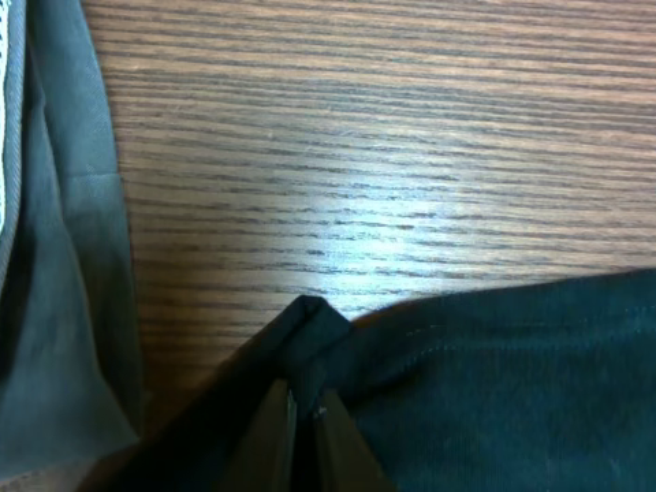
From the lens, the spot at (388, 414) is about thirteen centimetres away.
Seen from the camera, the spot at (622, 315) lies at a depth of fourteen centimetres.
The z-distance from the camera to the spot at (577, 339) is thirteen centimetres.
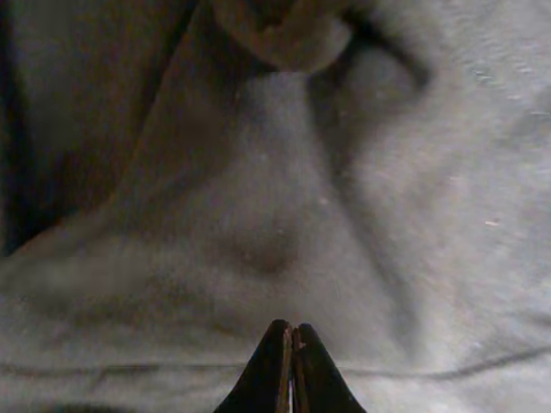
From the lens, the spot at (90, 52) is about nine centimetres away.
Seen from the camera, the spot at (24, 230) lies at a depth of eleven centimetres.
The z-distance from the camera to the spot at (447, 77) is ten centimetres.
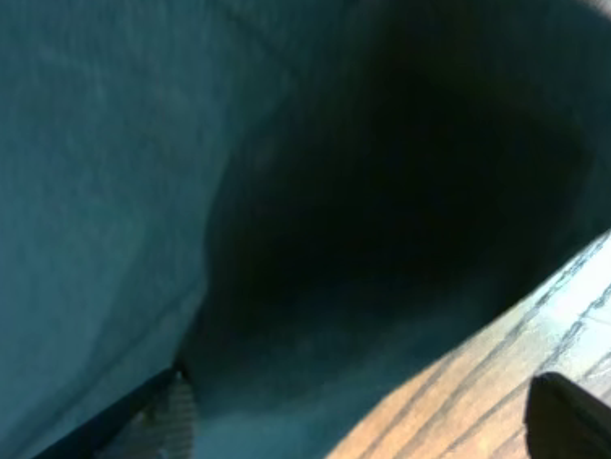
From the lens, the spot at (119, 218) is about thirteen centimetres away.
Seen from the camera, the spot at (221, 326) lies at a depth of fourteen centimetres.
The z-distance from the camera to the spot at (365, 187) is eleven centimetres.
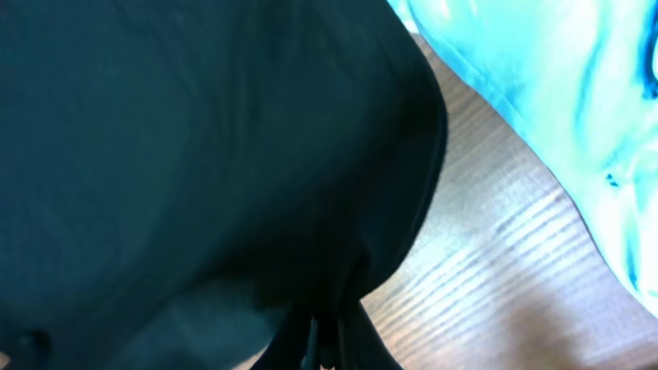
From the lens, the spot at (569, 179) is about twenty-three centimetres away.
Seen from the camera, the spot at (609, 72) lies at a depth of twenty centimetres.
The z-distance from the camera to the spot at (418, 321) is thirty centimetres.
